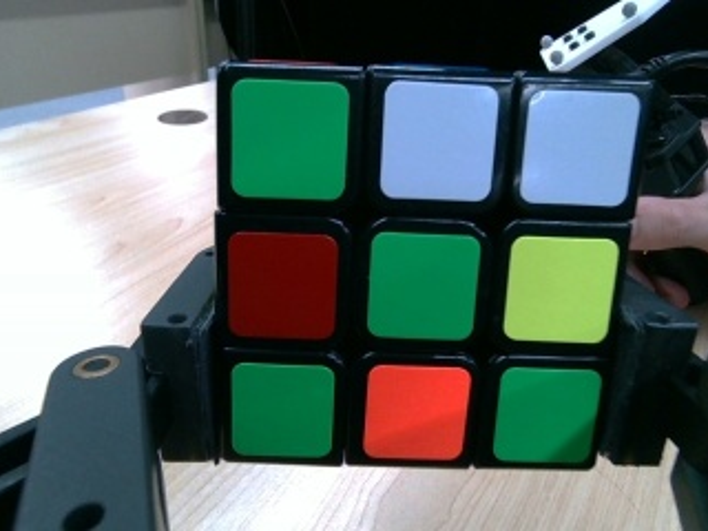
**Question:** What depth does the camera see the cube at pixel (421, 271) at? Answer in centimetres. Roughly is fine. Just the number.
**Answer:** 7

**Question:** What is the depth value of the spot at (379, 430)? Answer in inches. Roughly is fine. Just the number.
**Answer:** 3

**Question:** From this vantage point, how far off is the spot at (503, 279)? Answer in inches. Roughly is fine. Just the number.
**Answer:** 3

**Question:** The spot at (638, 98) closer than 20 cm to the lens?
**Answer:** Yes

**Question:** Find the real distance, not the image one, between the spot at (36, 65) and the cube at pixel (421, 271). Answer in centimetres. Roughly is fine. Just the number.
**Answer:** 168

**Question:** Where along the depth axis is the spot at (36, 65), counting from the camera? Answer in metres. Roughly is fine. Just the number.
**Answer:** 1.35

